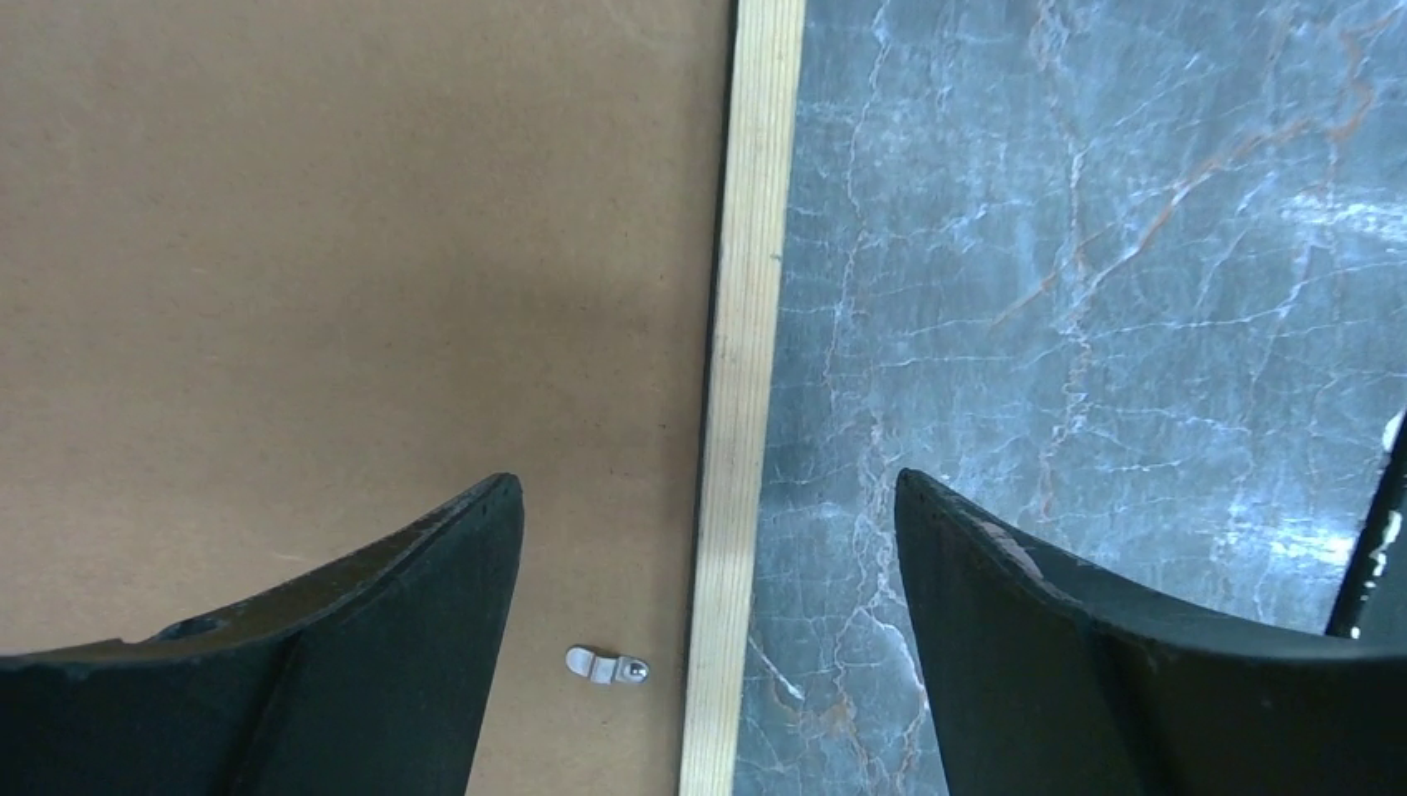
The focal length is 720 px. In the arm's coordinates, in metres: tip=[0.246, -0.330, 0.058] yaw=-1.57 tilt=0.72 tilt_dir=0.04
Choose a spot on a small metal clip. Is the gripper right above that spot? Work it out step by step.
Small metal clip: pixel (608, 670)
Going straight down, the gripper lands at: (711, 455)
Gap right in the picture ≈ -0.029 m
Gap up in the picture ≈ -0.063 m
Picture right, in the arm's axes = (cos(yaw), sin(yaw)) = (cos(-1.57), sin(-1.57)) = (0.001, -1.000)
Picture up, in the arm's axes = (-sin(yaw), cos(yaw)) = (1.000, 0.001)
Move = gap right × picture right + gap up × picture up = -0.029 × (0.001, -1.000) + (-0.063) × (1.000, 0.001) = (-0.063, 0.029) m
New position = tip + move = (0.246, -0.330) + (-0.063, 0.029) = (0.183, -0.301) m
Distance to move = √((-0.063)² + 0.029²) = 0.069 m
Lined up (within 0.02 m)? 0.069 ≥ 0.02, so no
